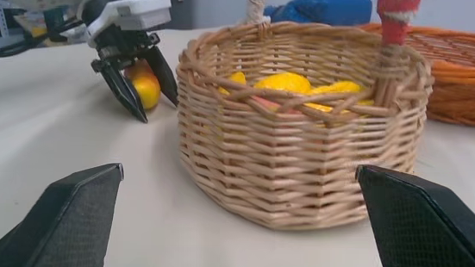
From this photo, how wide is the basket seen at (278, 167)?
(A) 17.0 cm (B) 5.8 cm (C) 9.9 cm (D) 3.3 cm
A
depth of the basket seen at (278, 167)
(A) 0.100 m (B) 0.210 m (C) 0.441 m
B
